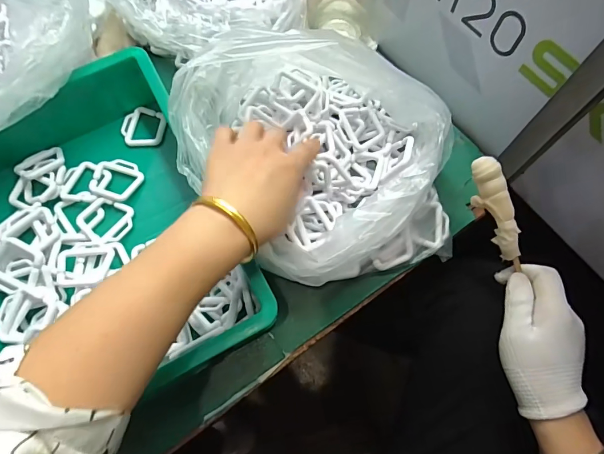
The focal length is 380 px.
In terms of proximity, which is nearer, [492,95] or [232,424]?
[492,95]

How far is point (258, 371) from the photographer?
0.394 metres

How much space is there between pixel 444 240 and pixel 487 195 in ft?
0.276

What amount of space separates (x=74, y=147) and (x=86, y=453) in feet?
1.235

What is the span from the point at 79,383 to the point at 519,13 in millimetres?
435

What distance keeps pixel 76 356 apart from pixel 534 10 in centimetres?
42.5

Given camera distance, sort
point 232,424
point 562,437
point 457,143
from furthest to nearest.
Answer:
point 232,424 > point 457,143 > point 562,437

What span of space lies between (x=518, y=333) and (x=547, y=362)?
0.100 feet

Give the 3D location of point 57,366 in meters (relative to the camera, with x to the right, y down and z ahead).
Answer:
(-0.137, 0.078, 0.213)

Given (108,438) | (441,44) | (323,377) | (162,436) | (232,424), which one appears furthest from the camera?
(323,377)

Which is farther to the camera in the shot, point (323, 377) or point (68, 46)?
point (323, 377)

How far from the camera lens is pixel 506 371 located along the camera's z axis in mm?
334

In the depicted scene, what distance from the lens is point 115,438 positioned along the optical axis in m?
0.230

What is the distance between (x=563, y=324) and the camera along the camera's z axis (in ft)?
1.054

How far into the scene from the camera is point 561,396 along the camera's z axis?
30.8 cm

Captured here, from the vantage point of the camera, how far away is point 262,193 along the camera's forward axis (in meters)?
0.294

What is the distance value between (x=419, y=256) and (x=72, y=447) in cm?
33.9

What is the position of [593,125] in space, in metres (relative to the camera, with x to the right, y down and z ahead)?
(0.259, -0.090, 0.329)

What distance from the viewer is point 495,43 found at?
36.5 cm

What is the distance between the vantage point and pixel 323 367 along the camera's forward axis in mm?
1117

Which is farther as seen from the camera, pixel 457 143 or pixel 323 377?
pixel 323 377

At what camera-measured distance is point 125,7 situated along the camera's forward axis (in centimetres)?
42.5

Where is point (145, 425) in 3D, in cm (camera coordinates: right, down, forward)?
(-15.5, 19.7, 37.6)
